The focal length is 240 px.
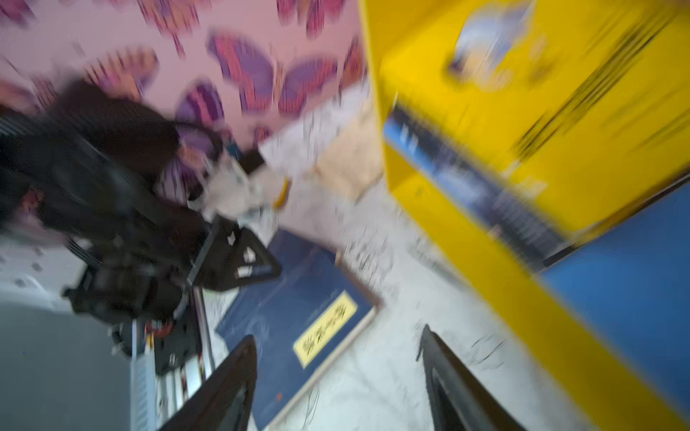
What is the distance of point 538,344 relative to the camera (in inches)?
10.55

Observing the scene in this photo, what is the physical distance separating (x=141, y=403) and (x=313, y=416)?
0.855 ft

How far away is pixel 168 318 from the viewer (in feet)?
1.268

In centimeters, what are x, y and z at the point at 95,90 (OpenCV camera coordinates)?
(-15.3, -7.0, 15.3)

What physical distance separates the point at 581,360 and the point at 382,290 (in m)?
0.216

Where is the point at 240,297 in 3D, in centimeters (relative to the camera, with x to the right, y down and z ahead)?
(-15.4, 12.9, 38.1)

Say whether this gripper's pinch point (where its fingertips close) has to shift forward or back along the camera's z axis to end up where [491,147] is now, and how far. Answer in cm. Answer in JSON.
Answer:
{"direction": "forward", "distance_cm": 7.6}

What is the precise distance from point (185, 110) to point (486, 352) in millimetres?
658

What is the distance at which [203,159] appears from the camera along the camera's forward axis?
61.0 centimetres

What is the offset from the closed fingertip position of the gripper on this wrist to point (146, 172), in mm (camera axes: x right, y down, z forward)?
(-126, -73, 66)

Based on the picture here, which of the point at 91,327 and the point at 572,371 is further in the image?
the point at 91,327

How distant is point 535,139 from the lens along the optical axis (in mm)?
161

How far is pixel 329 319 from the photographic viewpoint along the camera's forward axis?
1.041 ft

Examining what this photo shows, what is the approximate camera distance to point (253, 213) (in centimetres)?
47.9

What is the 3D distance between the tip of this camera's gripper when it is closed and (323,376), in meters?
0.265

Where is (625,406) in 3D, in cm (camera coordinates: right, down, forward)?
(27.2, 17.4, 23.0)

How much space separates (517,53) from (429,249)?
23.8 centimetres

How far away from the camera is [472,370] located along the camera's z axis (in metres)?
0.278

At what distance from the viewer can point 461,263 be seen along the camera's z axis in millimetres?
329

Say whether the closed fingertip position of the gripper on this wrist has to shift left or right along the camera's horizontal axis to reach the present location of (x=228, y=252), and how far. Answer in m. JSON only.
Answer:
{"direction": "left", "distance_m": 0.107}

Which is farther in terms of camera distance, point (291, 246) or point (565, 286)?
point (291, 246)

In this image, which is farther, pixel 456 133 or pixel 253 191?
pixel 253 191

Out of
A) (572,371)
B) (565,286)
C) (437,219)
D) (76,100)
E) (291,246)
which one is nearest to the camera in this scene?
(76,100)

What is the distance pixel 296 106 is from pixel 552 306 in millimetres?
621

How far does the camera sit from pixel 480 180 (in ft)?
0.662

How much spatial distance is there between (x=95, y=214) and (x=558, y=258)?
341 millimetres

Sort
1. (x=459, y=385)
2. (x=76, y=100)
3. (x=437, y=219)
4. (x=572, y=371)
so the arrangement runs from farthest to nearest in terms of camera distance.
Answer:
1. (x=437, y=219)
2. (x=572, y=371)
3. (x=76, y=100)
4. (x=459, y=385)
